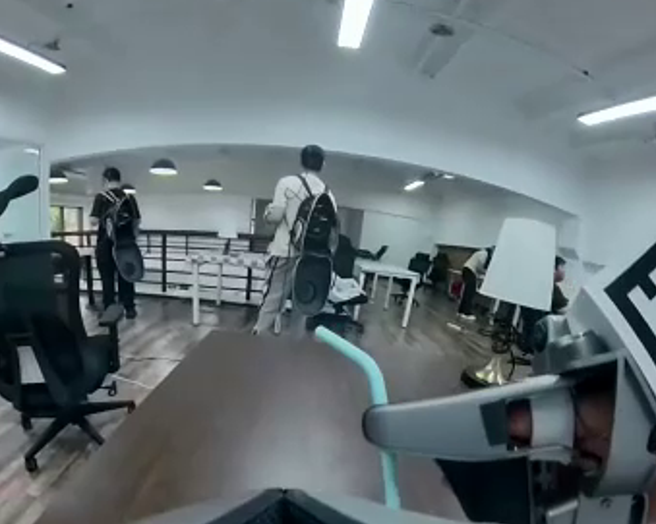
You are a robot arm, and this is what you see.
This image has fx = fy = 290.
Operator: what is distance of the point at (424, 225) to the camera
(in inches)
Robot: 202.5 in
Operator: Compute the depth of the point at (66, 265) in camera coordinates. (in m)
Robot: 0.709 m
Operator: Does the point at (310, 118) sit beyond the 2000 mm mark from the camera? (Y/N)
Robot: Y
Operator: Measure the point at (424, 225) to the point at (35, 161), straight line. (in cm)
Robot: 613.5 cm
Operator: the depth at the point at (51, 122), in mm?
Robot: 3184 mm
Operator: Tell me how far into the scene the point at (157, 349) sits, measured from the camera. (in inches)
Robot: 81.9 in
